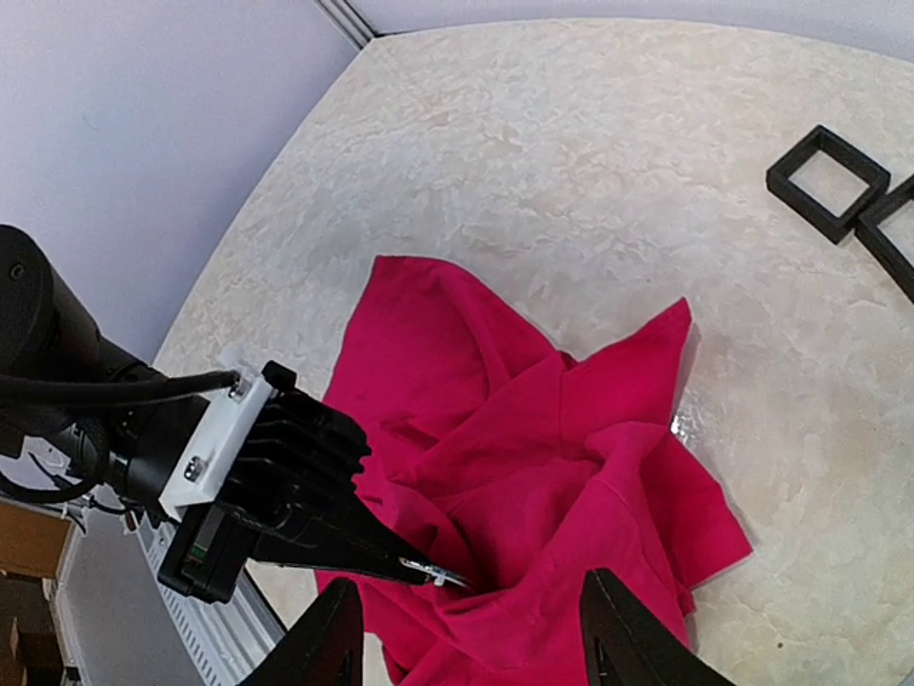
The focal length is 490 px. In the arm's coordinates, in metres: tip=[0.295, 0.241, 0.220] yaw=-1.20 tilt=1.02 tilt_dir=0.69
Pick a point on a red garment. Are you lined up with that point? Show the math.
Red garment: pixel (531, 468)
Going straight down, the gripper lands at: (626, 583)
Offset right in the image ≈ -0.041 m
Offset up in the image ≈ 0.072 m
Image right, in the arm's axes = (cos(yaw), sin(yaw)) = (cos(-1.20), sin(-1.20)) = (0.362, -0.932)
Image up, in the arm's axes = (-sin(yaw), cos(yaw)) = (0.932, 0.362)
Move = offset right · image right + offset up · image up = -0.041 · (0.362, -0.932) + 0.072 · (0.932, 0.362) = (0.052, 0.064) m
Goal = tip + move = (0.295, 0.241) + (0.052, 0.064) = (0.347, 0.305) m
Distance to move = √(0.052² + 0.064²) = 0.082 m
Lined up (within 0.02 m)? 0.082 ≥ 0.02, so no
